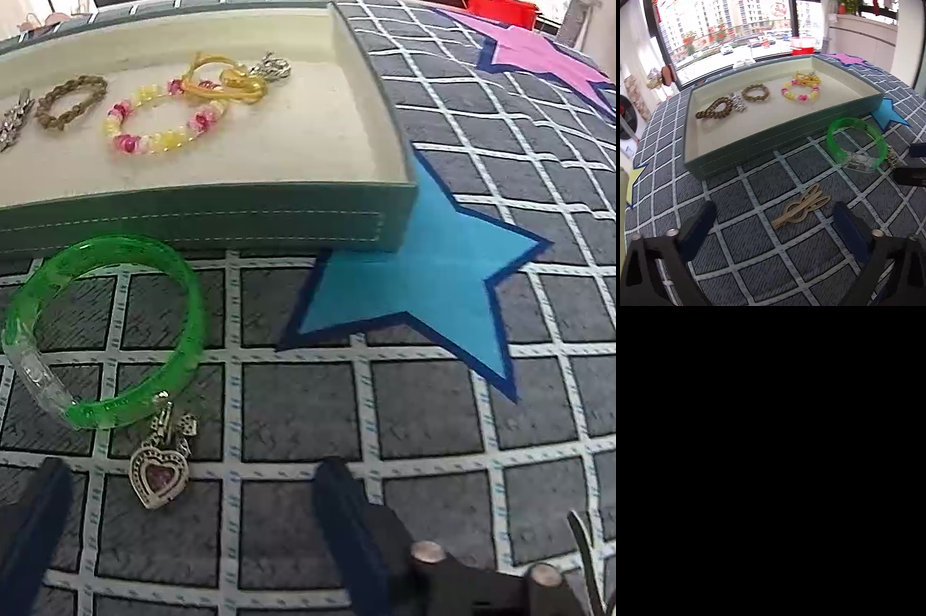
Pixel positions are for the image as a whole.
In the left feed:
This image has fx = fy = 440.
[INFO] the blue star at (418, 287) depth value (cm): 16.8
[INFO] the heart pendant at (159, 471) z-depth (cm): 12.0
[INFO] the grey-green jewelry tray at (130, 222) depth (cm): 15.2
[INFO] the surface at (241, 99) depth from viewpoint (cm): 22.5
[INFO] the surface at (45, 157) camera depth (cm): 20.2
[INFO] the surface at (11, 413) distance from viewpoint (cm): 12.8
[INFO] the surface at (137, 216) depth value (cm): 15.0
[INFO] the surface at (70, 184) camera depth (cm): 18.9
